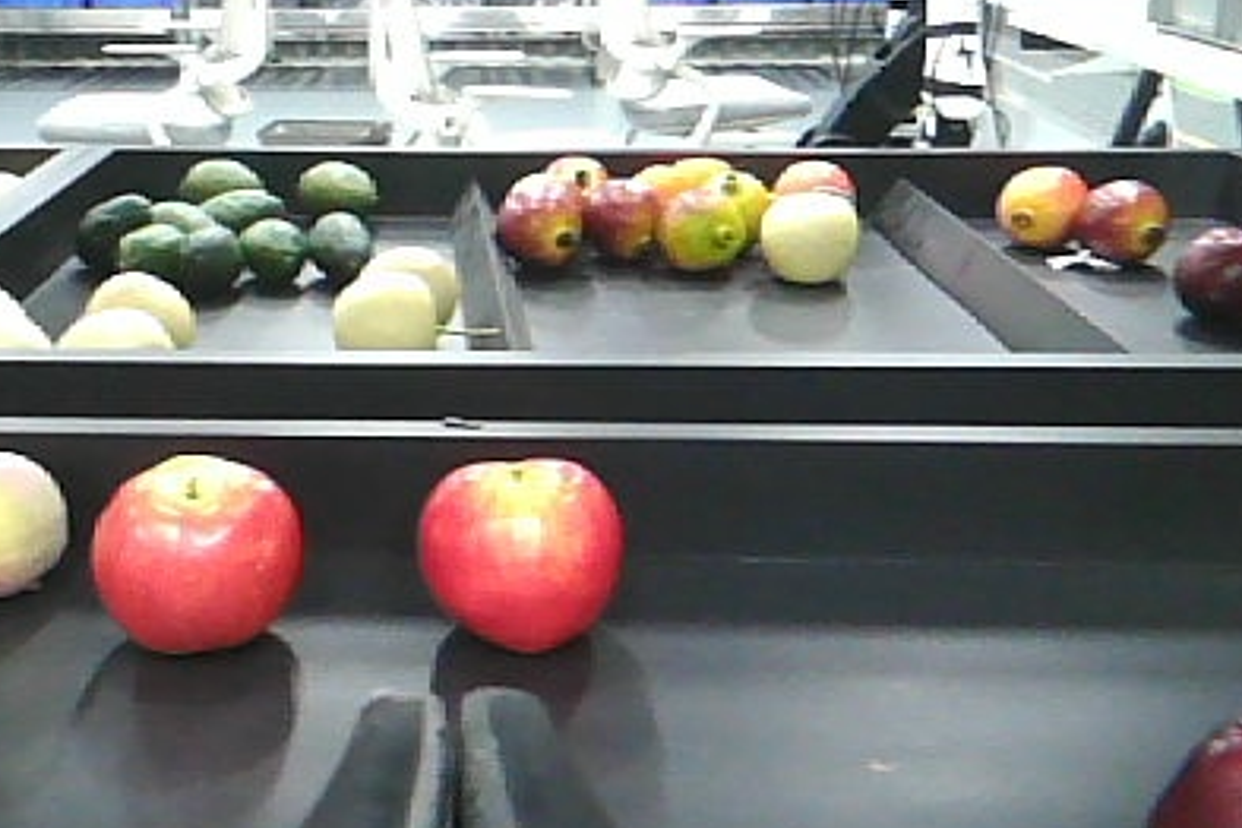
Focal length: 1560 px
Tell me how wide the red apple at (523, 538) is. In cm, please. ~9.4 centimetres
Estimate depth: the red apple at (523, 538). In cm, please. ~71.9 centimetres
